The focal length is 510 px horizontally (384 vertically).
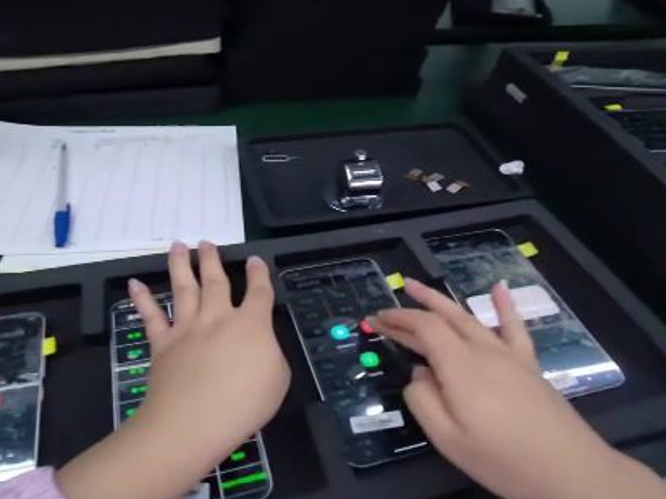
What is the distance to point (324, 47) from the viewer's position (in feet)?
1.82

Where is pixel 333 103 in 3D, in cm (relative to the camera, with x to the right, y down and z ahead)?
(0.0, -24.2, 61.6)

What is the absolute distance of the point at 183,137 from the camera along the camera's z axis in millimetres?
508

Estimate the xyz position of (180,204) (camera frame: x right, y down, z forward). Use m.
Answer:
(-0.134, -0.053, 0.439)

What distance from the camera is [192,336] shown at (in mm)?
289

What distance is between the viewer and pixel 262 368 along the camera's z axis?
0.913 feet

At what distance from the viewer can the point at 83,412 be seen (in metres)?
0.31

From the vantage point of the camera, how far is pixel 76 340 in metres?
0.33

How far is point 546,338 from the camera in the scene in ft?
1.23

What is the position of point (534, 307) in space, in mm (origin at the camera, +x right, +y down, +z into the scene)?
(142, 51, 387)

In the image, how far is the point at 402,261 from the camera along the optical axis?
39.9 cm

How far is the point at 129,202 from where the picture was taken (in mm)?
434
